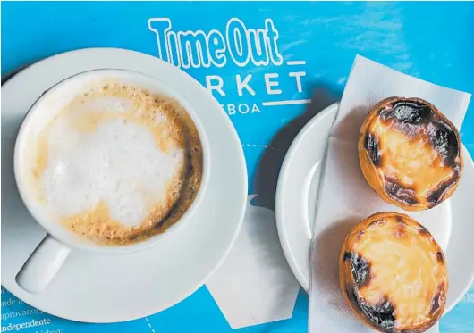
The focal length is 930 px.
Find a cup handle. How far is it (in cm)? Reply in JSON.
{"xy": [42, 265], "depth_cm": 47.7}
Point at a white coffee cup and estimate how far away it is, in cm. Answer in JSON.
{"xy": [55, 229], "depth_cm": 48.6}
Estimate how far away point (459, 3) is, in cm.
63.2
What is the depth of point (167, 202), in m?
0.52
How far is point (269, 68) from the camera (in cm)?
59.7
